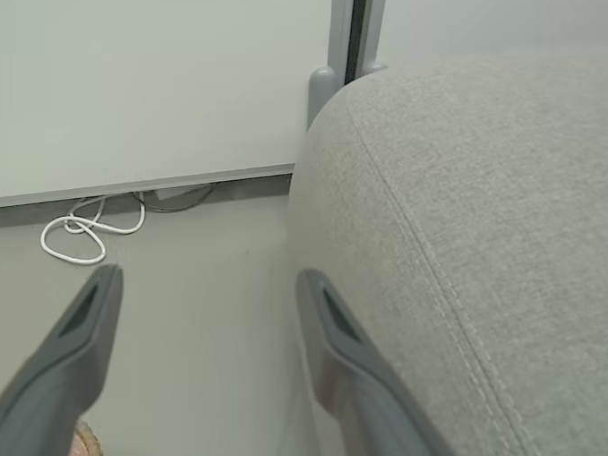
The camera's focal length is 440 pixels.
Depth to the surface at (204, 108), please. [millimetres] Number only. 678
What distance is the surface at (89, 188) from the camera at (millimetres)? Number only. 714
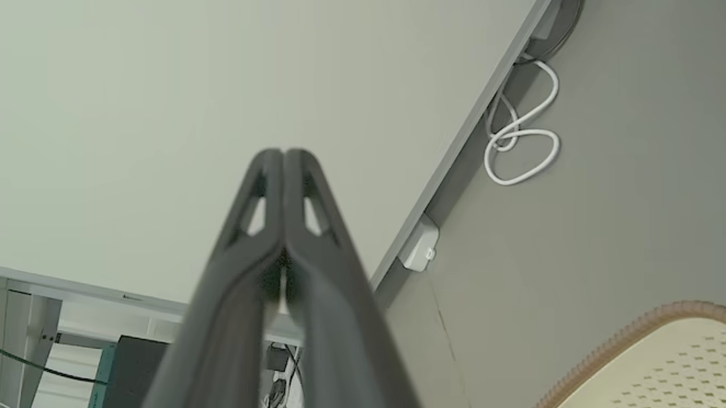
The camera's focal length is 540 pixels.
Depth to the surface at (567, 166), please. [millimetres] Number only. 756
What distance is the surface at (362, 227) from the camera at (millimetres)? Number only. 951
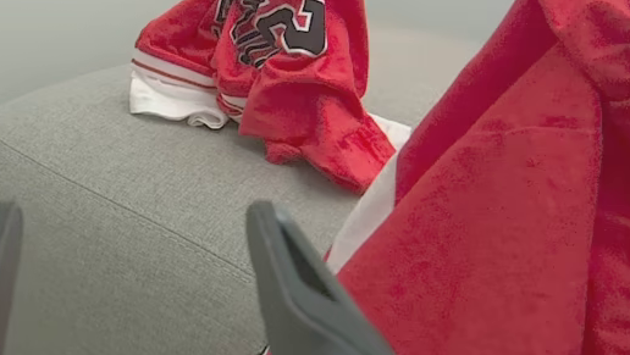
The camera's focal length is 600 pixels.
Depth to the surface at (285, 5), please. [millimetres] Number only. 443
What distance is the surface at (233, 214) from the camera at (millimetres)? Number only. 395
